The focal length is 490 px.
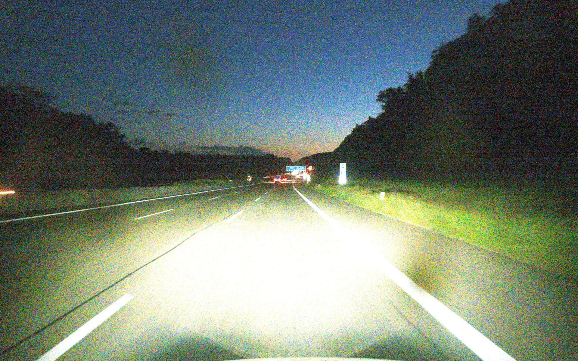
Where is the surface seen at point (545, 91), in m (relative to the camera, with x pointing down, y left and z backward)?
(-5.10, -15.49, -29.96)

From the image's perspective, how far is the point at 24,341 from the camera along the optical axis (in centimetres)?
462

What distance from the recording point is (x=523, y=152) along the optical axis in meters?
20.6

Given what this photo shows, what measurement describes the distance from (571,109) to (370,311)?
68.2 ft

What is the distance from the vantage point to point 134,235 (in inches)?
531

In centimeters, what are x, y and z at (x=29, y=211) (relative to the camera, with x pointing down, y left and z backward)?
(140, 1168, -2145)

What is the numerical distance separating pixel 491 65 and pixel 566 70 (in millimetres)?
11747

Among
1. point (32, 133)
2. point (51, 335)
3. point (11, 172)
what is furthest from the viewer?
point (32, 133)

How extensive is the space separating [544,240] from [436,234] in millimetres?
4538

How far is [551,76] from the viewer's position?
27.7 meters

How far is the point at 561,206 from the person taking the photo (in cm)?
1341

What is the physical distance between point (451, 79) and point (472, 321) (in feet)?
131

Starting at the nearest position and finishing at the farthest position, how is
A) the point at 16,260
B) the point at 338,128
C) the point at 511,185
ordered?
the point at 16,260, the point at 511,185, the point at 338,128

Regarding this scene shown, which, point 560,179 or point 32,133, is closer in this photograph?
point 560,179

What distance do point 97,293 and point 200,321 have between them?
6.48 ft

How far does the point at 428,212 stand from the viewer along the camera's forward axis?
1778cm

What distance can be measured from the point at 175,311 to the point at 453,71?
130 ft

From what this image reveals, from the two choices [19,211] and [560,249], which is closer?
[560,249]

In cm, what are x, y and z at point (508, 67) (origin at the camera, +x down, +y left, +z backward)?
(-631, -1287, -2917)

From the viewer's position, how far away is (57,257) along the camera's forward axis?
9526 millimetres

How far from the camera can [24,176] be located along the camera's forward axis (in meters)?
72.0

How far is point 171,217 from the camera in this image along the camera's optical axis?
19598 millimetres
